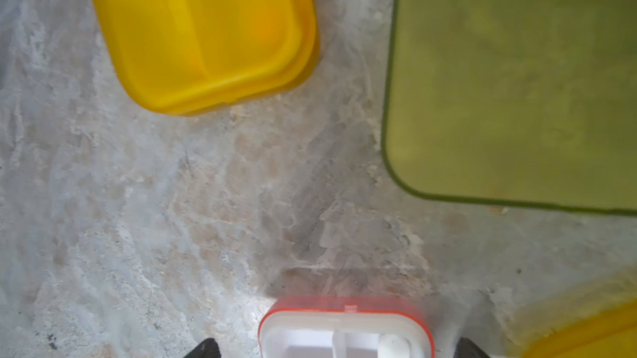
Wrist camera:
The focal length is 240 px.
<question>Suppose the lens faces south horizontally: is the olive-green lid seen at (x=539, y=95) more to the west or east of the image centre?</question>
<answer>West</answer>
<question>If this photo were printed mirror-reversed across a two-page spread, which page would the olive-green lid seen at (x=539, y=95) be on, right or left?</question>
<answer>Left</answer>
